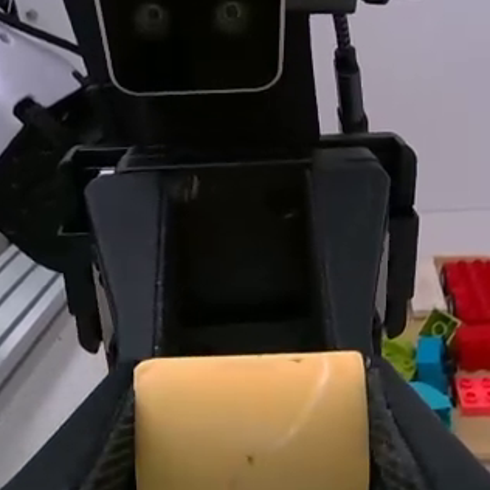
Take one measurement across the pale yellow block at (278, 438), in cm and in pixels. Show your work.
True span ≈ 3.0 cm
Endpoints: (135, 443), (366, 435)
Apparent span = sqrt((366 - 135)^2 + (443 - 435)^2) = 231 px
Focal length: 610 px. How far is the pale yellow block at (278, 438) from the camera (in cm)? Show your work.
Depth = focal length * true span / apparent span = 610 * 3.0 / 231 = 7.9 cm
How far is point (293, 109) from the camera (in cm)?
17.4
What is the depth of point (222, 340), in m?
0.163
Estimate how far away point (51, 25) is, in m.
0.787
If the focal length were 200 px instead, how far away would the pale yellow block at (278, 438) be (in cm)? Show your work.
Depth = focal length * true span / apparent span = 200 * 3.0 / 231 = 2.6 cm
